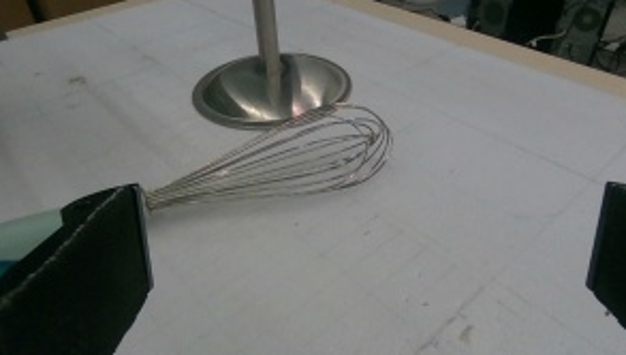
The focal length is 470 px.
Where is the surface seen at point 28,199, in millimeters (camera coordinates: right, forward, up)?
(-198, 324, -16)

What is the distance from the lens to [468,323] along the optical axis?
0.230m

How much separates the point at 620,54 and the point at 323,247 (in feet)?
6.373

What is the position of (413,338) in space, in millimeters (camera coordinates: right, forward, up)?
(49, 226, -79)

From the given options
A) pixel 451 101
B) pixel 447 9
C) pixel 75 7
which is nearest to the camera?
pixel 451 101

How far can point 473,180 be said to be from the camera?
31.9cm

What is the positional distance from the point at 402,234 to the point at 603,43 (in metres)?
1.937

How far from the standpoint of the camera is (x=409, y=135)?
0.365m

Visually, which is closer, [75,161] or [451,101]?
[75,161]

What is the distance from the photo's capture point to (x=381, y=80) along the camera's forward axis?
44.1 centimetres

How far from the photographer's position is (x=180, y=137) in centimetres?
37.7

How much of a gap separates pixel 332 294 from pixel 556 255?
13.1 cm

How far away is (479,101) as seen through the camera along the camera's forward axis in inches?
15.80

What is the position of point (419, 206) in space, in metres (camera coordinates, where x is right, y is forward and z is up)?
(0.069, 0.300, -0.019)

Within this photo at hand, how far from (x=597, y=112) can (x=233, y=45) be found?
0.366 m

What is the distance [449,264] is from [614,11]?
2.401 m

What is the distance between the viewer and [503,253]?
0.266 metres

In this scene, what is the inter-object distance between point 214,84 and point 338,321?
27.9cm

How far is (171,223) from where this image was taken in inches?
11.72

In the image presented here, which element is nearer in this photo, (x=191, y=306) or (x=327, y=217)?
(x=191, y=306)

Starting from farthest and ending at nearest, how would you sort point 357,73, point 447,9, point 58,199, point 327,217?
point 447,9 > point 357,73 > point 58,199 > point 327,217

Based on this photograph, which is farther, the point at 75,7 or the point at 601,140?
the point at 75,7

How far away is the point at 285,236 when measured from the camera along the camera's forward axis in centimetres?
28.5
